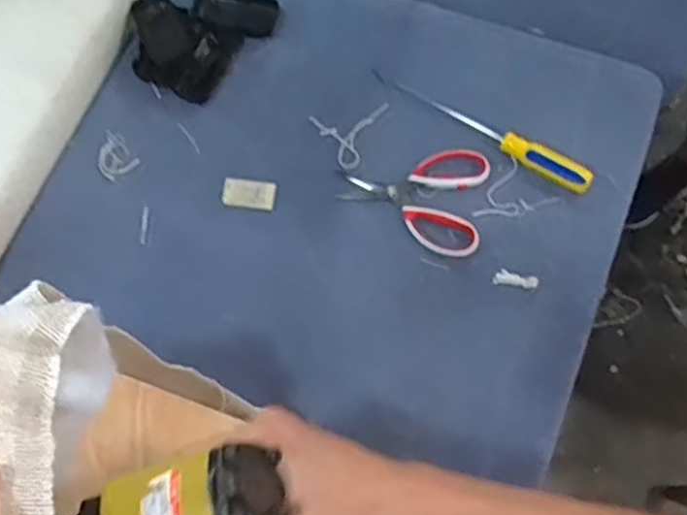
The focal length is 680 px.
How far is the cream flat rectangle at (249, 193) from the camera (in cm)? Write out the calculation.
Opposite edges: (222, 191), (276, 197)
True size across the line of sight ≈ 6.6 cm
Apparent size = √((276 - 222)² + (197 - 191)²) = 54 px
Depth = focal length · true size / apparent size = 680 · 6.6 / 54 = 83.1 cm
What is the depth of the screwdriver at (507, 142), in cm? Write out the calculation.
Opposite edges: (376, 78), (591, 186)
True size across the line of sight ≈ 29.5 cm
Apparent size = √((591 - 376)² + (186 - 78)²) = 241 px
Depth = focal length · true size / apparent size = 680 · 29.5 / 241 = 83.2 cm
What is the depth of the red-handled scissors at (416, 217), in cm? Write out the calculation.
Opposite edges: (336, 173), (490, 173)
True size across the line of sight ≈ 18.3 cm
Apparent size = 490 - 336 = 154 px
Depth = focal length · true size / apparent size = 680 · 18.3 / 154 = 80.8 cm
